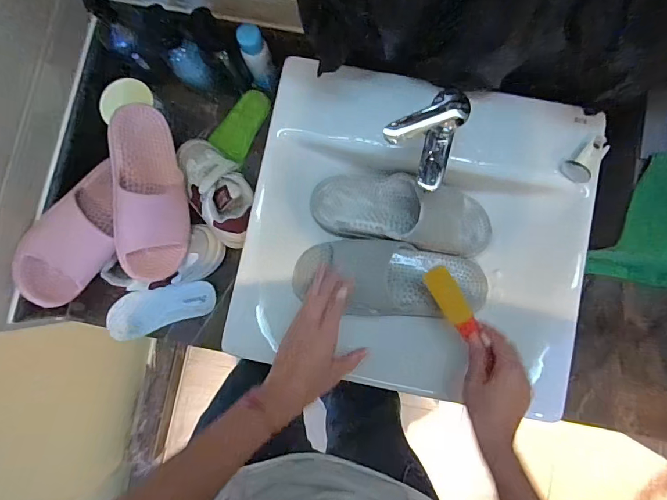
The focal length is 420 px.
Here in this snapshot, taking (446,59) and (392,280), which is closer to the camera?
(446,59)

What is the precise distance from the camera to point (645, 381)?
2.119 ft

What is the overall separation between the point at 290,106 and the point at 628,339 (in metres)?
0.623

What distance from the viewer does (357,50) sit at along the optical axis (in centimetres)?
47.6

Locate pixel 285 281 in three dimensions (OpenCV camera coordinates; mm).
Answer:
(-66, 42, 585)

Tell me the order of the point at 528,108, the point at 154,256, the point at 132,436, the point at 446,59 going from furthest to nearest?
1. the point at 132,436
2. the point at 154,256
3. the point at 528,108
4. the point at 446,59

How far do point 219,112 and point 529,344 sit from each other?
59.4 centimetres

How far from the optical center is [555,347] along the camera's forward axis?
54.6 centimetres

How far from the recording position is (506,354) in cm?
46.9

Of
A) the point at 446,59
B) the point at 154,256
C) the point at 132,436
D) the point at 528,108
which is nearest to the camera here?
the point at 446,59

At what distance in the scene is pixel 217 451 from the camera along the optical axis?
39.4 cm

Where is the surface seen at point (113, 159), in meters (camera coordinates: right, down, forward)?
(-0.303, -0.126, 0.581)

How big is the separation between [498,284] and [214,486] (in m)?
0.435

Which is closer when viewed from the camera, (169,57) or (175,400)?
(169,57)

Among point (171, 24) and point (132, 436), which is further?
point (132, 436)

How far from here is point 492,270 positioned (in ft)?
1.979

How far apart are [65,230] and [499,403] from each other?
0.577 m

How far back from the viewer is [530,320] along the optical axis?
571mm

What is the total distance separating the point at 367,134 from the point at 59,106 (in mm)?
428

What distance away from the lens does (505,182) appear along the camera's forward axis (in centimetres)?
57.4

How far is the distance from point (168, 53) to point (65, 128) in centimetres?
18.1

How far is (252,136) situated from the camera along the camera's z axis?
2.251ft

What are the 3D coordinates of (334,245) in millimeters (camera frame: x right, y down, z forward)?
(2, -7, 590)
